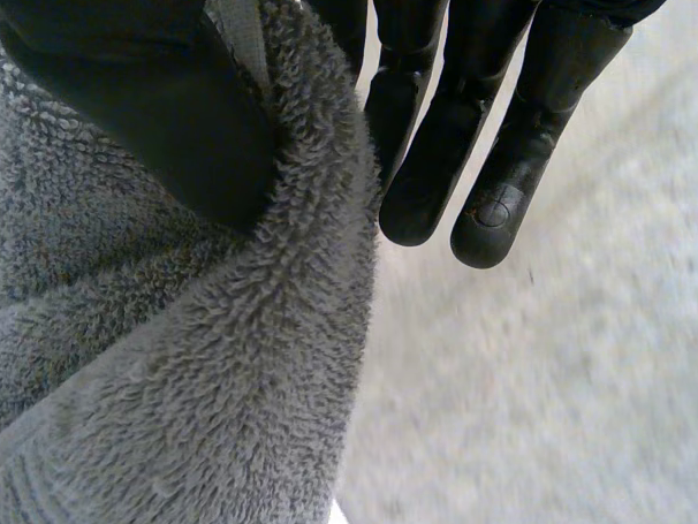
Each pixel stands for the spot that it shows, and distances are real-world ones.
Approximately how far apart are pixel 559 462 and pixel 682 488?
12.5cm

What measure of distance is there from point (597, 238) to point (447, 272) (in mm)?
204

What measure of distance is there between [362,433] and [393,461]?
0.059 meters

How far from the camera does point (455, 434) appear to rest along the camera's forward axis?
0.626 m

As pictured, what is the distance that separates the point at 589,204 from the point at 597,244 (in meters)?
0.058

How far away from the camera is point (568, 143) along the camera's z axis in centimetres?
64.9

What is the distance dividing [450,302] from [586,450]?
0.250m

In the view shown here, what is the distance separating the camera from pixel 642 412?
1.795 ft

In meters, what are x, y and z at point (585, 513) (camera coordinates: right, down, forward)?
(0.284, 0.302, 0.548)

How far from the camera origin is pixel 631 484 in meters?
0.537

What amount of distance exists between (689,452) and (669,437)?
22 millimetres

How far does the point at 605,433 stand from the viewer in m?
0.557

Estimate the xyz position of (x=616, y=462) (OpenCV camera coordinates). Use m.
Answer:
(0.321, 0.240, 0.547)

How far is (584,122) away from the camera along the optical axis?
645mm

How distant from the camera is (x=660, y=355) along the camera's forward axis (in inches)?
21.71

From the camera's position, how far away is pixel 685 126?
1.941 feet

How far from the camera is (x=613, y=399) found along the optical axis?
0.562 metres

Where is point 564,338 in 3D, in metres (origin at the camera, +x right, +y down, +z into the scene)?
(0.283, 0.100, 0.598)
